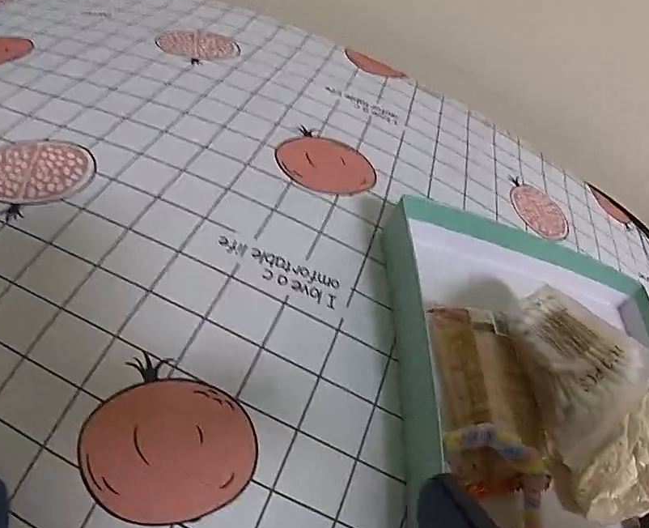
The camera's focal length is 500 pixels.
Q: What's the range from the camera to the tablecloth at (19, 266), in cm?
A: I'd estimate 20.2 cm.
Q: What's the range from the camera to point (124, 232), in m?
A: It's 0.236 m away.
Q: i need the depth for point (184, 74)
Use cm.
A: The depth is 35.7 cm.
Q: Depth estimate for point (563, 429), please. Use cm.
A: Roughly 19.5 cm from the viewpoint.
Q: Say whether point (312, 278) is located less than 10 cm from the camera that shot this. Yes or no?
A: no
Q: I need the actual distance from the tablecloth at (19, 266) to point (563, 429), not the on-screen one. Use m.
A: Best guess: 0.261 m.
